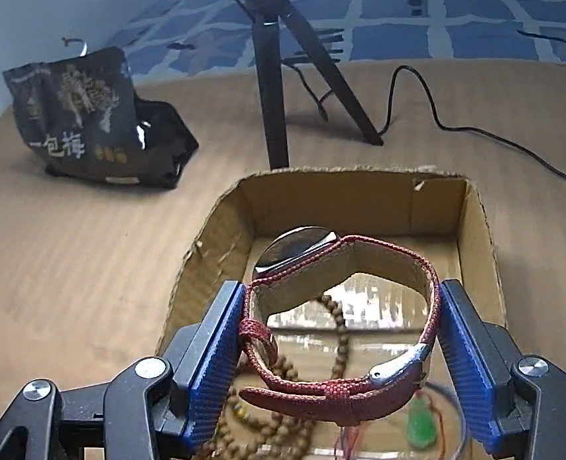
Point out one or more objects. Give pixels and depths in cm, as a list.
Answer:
- black printed bag (91, 120): 37.5 cm
- red-strapped wristwatch (342, 398): 8.9 cm
- green pendant (421, 425): 20.6 cm
- black tripod (272, 63): 29.0 cm

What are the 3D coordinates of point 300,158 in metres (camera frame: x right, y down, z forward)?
(0.016, -0.067, 0.382)

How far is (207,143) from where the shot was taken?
1.418 ft

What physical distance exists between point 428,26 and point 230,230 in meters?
0.466

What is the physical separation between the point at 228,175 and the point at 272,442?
253 millimetres

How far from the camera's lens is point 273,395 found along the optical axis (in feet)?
0.320

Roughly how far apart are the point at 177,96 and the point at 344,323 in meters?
0.400

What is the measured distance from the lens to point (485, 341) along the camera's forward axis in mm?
83

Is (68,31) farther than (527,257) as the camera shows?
Yes

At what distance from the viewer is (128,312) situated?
312 millimetres

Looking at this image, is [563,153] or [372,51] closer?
[563,153]

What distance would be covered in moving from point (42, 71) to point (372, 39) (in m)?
0.443

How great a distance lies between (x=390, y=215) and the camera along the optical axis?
280 millimetres

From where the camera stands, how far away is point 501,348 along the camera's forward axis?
3.13 inches

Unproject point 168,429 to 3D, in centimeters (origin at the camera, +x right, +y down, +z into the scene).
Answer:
(-2.3, 3.8, 7.0)

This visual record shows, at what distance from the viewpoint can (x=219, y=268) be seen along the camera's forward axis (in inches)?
10.84

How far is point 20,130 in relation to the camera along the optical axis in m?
0.431

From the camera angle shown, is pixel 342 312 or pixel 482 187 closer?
pixel 342 312
